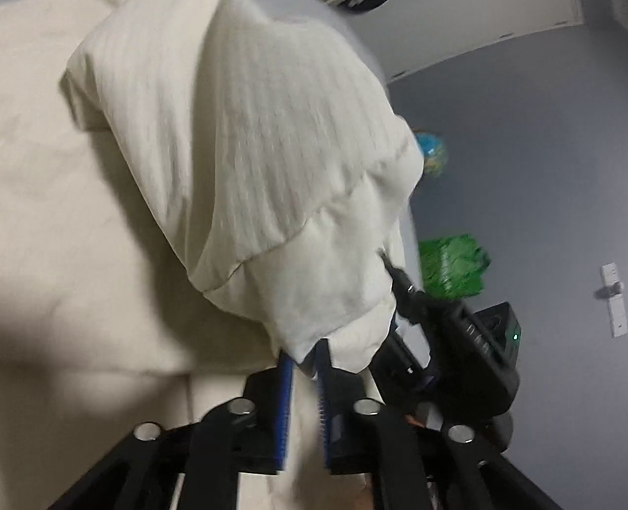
### Point (x=108, y=80) — depth?
0.093 metres from the camera.

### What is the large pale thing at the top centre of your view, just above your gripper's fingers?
A bunched-up piece of cream fabric.

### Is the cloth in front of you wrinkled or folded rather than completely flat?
Yes, it's bunched and folded.

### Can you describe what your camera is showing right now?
My gripper's black fingers are at the bottom of the view, at the edge of a bunched-up piece of cream fabric. More pale fabric lies flat beneath it, and a second black gripper or similar device is at the right side of the cloth. Behind them is a plain grey surface, with a shiny green item and a small bluish round thing near the cloth.

